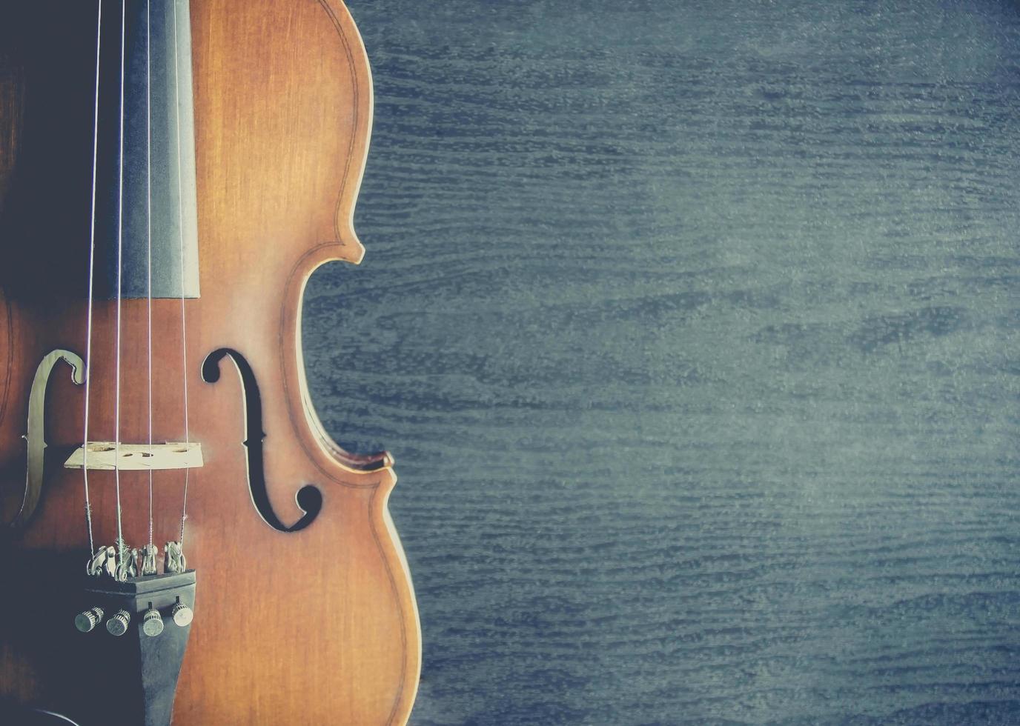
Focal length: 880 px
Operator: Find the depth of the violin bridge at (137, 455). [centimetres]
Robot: 31.3 centimetres
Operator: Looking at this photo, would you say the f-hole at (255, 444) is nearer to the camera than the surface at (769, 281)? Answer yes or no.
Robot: yes
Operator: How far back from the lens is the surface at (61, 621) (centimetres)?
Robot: 31.2 centimetres
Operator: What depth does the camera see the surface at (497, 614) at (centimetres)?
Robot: 40.1 centimetres
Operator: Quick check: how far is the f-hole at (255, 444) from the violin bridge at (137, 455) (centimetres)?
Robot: 4.1 centimetres
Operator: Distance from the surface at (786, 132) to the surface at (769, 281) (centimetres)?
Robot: 7.0 centimetres
